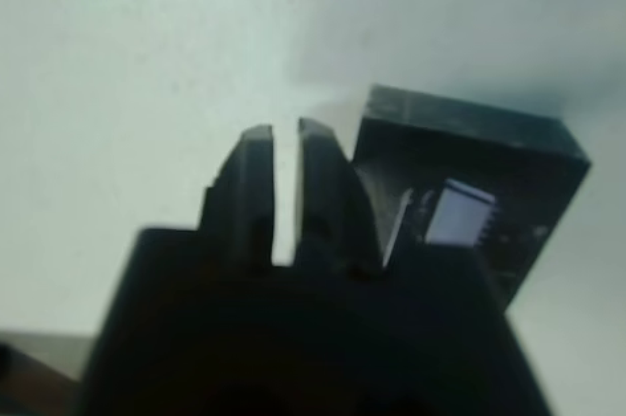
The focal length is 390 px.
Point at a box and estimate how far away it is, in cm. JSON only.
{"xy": [455, 174], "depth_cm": 9.9}
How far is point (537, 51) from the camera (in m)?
0.10
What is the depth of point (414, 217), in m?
0.11
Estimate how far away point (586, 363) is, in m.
0.15
